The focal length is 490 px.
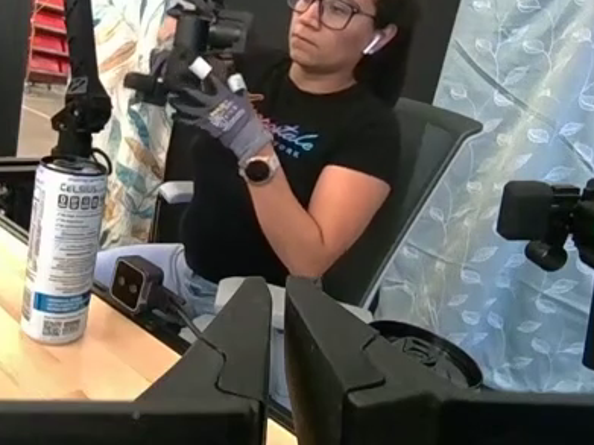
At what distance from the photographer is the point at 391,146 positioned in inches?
29.03

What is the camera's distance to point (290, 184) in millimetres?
739

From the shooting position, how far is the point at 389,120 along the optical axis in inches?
29.19

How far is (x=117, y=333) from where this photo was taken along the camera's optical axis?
452 millimetres

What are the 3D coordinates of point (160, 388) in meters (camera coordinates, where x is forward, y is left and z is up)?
(0.059, 0.017, -0.021)

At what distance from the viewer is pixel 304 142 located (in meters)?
0.73

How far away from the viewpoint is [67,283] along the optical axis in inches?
15.49

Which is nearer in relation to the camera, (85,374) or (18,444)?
(18,444)

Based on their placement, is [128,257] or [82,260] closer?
[82,260]

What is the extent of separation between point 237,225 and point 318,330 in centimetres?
70.7

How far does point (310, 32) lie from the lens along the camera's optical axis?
2.264ft

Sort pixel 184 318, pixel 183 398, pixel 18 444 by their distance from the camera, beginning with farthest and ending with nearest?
pixel 184 318
pixel 183 398
pixel 18 444

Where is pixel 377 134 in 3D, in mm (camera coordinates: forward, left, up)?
(729, -113, 127)

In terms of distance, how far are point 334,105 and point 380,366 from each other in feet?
2.28

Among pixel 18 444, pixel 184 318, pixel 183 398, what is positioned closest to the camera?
pixel 18 444

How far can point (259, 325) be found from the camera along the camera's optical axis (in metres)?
0.08

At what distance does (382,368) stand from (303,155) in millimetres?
674

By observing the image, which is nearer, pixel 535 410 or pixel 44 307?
pixel 535 410

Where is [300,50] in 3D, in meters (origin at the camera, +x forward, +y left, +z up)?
(0.707, -0.002, 0.245)

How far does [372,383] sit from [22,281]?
519 millimetres

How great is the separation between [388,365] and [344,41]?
2.248 ft

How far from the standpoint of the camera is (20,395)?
342 millimetres

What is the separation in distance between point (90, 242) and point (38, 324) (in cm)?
8.4
